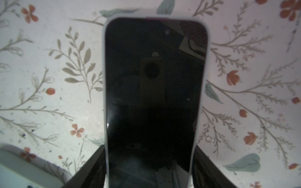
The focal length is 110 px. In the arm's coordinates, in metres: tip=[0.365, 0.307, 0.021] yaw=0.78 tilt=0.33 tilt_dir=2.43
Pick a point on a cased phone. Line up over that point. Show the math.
Cased phone: at (155, 81)
Going straight down, the gripper lands at: (148, 151)
Gap right in the picture ~ 0.005 m
Gap up in the picture ~ 0.059 m
Picture right, in the arm's axes = (cos(yaw), sin(yaw)) = (cos(0.78), sin(0.78)) = (0.711, 0.703)
Picture up, in the arm's axes = (-sin(yaw), cos(yaw)) = (-0.703, 0.711)
Move = gap right * picture right + gap up * picture up = 0.005 * (0.711, 0.703) + 0.059 * (-0.703, 0.711) = (-0.038, 0.045) m
New position = tip + move = (0.365, 0.307) + (-0.038, 0.045) = (0.327, 0.352) m
Distance to move = sqrt((-0.038)**2 + 0.045**2) = 0.059 m
Lined up before the move (within 0.02 m)? 0.059 >= 0.02, so no
